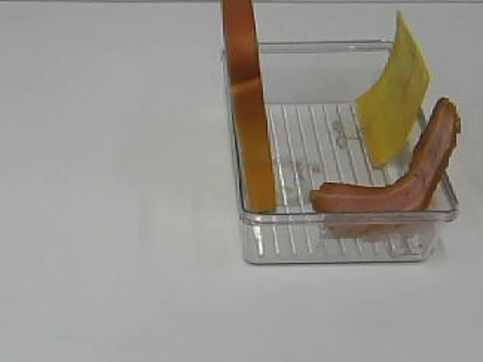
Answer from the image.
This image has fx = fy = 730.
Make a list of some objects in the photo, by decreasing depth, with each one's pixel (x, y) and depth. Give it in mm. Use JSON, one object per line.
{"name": "clear plastic basket", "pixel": [311, 89], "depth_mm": 587}
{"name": "yellow chip", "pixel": [388, 112], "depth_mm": 545}
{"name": "brown sausage", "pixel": [430, 158], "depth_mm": 476}

